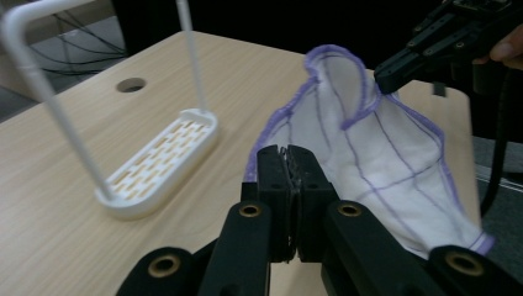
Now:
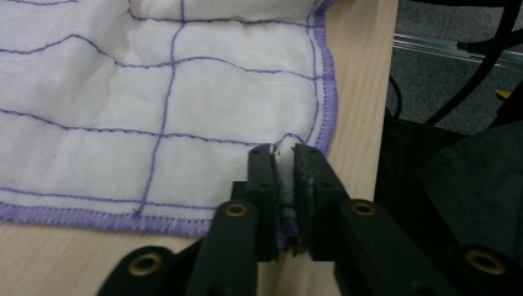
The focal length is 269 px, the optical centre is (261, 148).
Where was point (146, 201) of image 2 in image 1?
out of view
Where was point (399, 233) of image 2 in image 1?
on the gripper
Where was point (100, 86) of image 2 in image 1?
hidden
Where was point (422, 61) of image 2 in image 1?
hidden
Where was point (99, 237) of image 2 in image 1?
out of view
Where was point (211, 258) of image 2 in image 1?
on the gripper
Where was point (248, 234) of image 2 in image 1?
on the gripper
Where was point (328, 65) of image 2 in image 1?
hidden
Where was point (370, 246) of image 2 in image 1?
on the gripper
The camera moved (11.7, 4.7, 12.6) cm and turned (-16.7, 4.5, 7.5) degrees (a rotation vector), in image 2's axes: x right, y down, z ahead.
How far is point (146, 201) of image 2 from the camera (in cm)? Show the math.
Same point in image 1: out of view, so can't triangulate
Depth by eye ≈ 11.0 cm
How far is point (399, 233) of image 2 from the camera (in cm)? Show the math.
Same point in image 1: it moves with the camera, so can't triangulate
Depth by eye ≈ 5.8 cm
